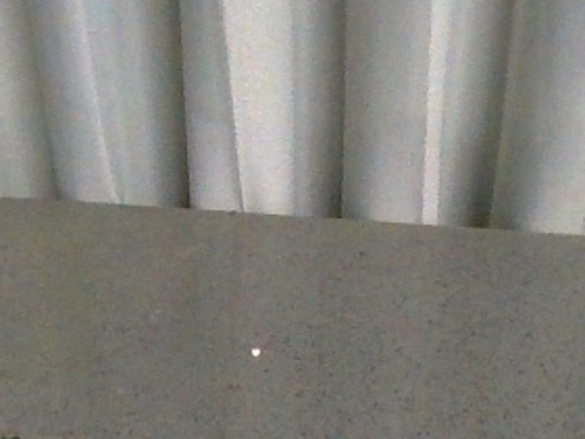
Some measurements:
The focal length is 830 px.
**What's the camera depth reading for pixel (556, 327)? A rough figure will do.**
56 cm

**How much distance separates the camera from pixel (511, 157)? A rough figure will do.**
65 cm

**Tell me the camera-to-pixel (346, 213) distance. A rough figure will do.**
69 cm

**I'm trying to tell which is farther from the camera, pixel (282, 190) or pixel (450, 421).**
pixel (282, 190)

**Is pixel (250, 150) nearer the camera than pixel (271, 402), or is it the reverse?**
pixel (271, 402)

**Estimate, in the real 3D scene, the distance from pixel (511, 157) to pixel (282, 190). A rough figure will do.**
18 cm

